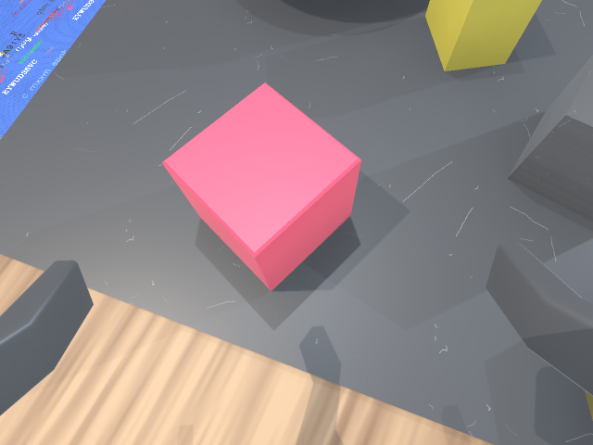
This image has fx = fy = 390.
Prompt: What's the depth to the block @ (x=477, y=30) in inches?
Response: It's 7.6 inches away.

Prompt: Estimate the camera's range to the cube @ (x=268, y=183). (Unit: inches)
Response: That's 5.4 inches.

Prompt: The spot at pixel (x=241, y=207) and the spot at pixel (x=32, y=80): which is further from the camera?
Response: I'd go with the spot at pixel (x=32, y=80).

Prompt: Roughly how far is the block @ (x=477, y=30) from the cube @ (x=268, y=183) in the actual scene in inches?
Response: Just about 5.6 inches.

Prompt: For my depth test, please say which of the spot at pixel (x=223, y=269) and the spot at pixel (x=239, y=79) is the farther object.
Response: I'd go with the spot at pixel (x=239, y=79).

